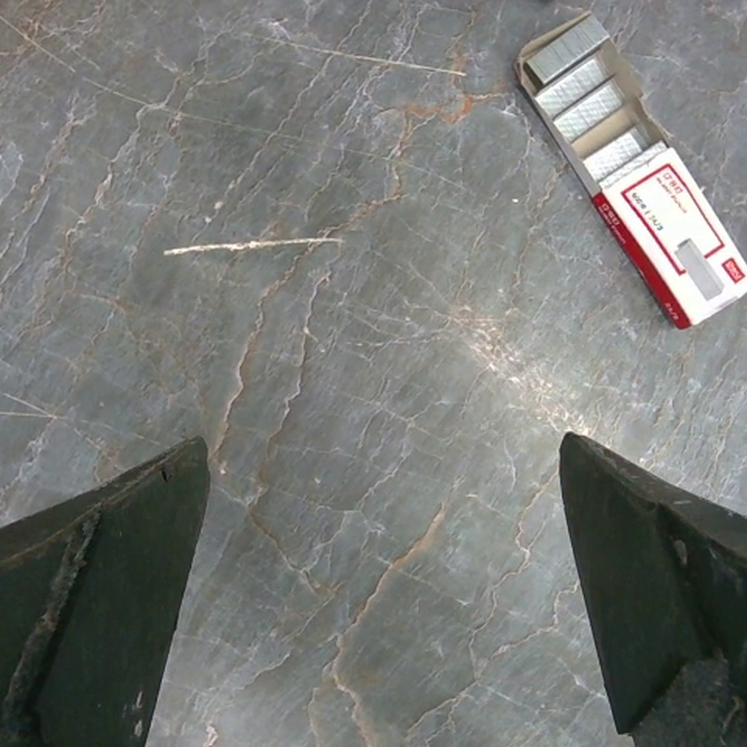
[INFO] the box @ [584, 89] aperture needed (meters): 0.041
